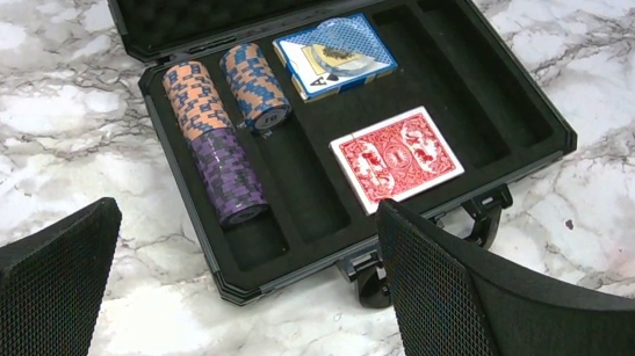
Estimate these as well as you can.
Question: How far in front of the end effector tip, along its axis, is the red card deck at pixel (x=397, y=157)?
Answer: 5.8 in in the pointing direction.

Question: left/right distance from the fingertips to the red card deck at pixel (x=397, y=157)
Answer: 4.4 in right, approximately.

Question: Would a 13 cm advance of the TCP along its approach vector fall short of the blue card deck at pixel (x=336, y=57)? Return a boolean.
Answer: true

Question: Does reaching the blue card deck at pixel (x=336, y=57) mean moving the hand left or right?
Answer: Easy: right.

